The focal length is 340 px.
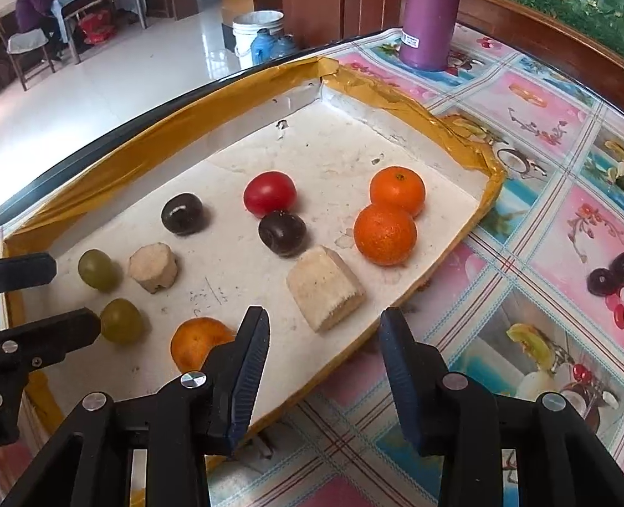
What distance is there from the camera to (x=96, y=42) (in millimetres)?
2583

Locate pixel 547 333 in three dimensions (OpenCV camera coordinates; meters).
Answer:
(0.141, 0.051, 0.166)

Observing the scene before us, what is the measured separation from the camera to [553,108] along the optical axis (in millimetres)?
303

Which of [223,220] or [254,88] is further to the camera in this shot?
[254,88]

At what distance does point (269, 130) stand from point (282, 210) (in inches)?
4.05

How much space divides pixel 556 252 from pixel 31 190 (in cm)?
45.0

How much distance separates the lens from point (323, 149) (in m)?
0.25

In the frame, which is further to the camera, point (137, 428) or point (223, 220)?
point (223, 220)

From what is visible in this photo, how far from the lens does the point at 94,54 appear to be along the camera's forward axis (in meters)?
2.42

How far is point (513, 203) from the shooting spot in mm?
224

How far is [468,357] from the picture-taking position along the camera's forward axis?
16.4 cm

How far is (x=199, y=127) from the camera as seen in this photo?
0.23 metres

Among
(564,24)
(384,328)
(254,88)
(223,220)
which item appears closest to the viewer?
(384,328)

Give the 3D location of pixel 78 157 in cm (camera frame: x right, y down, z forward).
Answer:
(-22.8, -8.8, 26.5)

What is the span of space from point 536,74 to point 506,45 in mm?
83

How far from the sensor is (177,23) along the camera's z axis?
2648 millimetres

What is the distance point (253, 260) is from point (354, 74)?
6.44 inches

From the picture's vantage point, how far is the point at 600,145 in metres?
0.27

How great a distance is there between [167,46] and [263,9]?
1141 millimetres

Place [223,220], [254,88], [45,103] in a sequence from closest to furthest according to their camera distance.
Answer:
[223,220] < [254,88] < [45,103]

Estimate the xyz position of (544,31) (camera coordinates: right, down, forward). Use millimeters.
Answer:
(752, -700, 728)

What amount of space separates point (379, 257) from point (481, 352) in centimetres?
7.8

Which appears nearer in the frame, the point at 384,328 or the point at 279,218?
the point at 384,328
